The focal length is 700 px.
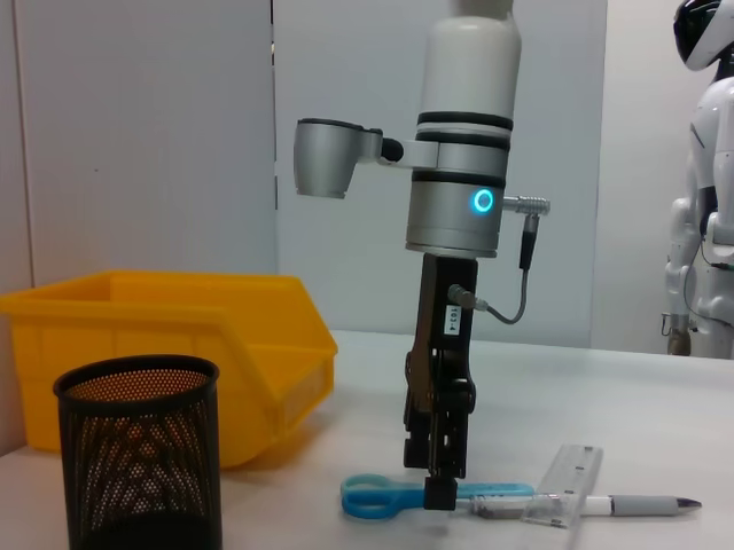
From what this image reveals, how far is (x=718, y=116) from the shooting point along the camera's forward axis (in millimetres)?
1892

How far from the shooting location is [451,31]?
0.381 meters

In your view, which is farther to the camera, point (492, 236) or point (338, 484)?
point (338, 484)

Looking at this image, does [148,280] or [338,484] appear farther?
[148,280]

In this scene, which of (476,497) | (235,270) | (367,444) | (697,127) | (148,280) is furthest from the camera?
(697,127)

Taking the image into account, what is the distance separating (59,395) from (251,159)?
1.831 ft

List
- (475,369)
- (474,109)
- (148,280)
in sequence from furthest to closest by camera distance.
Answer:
(475,369)
(148,280)
(474,109)

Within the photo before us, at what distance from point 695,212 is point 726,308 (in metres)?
0.399

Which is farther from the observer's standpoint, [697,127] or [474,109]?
[697,127]

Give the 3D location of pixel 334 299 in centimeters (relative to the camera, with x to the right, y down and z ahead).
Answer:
(-3.3, 3.1, 92.7)

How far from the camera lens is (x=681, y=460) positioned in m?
0.513

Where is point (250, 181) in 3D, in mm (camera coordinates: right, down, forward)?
(-133, -117, 859)

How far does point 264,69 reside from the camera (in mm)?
876

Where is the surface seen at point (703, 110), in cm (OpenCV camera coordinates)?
(95.1, -46.0, 195.0)

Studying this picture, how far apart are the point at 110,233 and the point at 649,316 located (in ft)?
7.333

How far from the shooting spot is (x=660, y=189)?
2402 mm

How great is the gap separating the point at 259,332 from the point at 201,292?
6.3 centimetres

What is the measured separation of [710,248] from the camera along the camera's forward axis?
1845 mm

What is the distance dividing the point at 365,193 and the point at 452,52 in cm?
51.0

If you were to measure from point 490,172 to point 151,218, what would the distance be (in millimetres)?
404

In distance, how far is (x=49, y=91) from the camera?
1.831ft

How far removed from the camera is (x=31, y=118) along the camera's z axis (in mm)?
542

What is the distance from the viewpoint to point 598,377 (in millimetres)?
708
